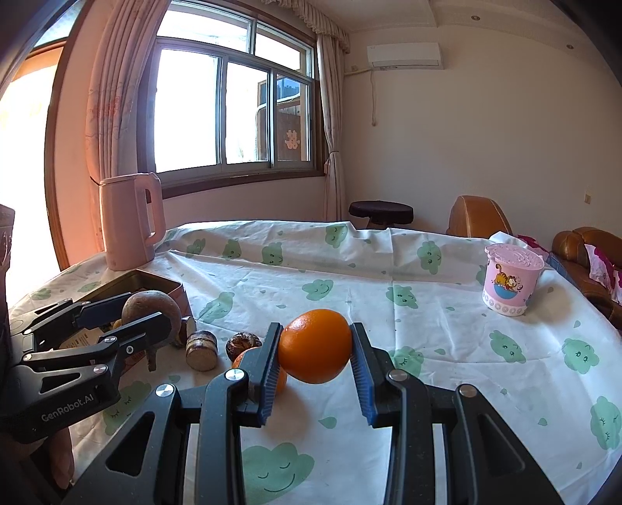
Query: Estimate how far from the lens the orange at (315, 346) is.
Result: 9.5 cm.
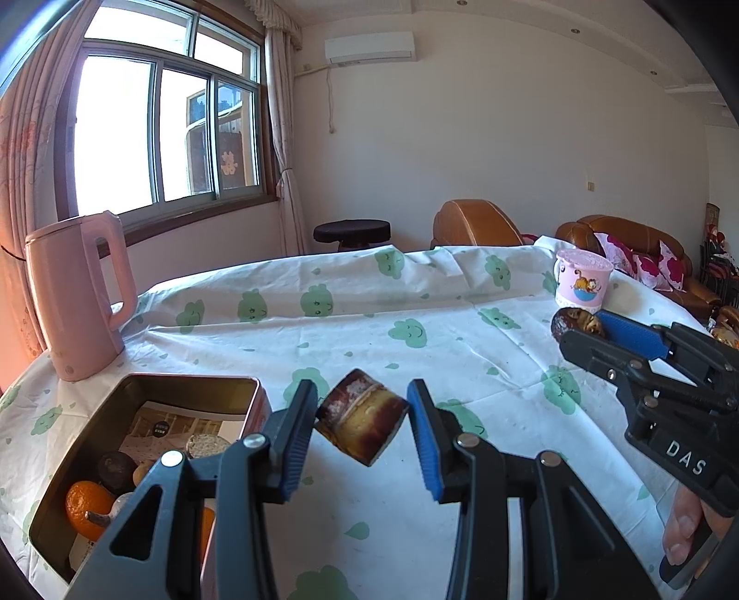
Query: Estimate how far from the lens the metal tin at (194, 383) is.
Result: 19.4 cm.
